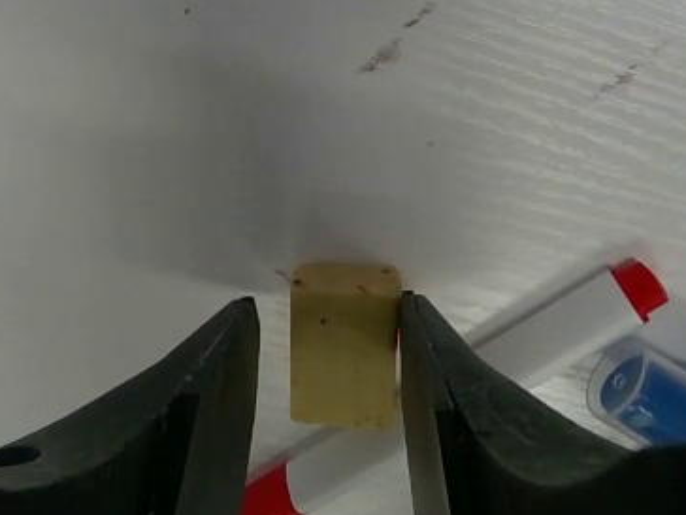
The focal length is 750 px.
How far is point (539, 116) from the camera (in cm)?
14.2
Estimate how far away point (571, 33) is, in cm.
13.6
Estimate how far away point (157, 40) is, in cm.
13.8
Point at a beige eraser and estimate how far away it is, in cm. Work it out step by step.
Position in the image: (343, 302)
Endpoints: (340, 425), (346, 264)
Span in pixels = √((346 - 340)² + (425 - 264)²) = 161 px
True span ≈ 3.3 cm
Distance = focal length × true span / span in pixels = 750 × 3.3 / 161 = 15.4 cm
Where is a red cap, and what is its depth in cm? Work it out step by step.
Position in the image: (637, 282)
Endpoints: (623, 263), (657, 308)
Span in pixels = √((657 - 623)² + (308 - 263)²) = 56 px
True span ≈ 1.1 cm
Distance = focal length × true span / span in pixels = 750 × 1.1 / 56 = 14.7 cm
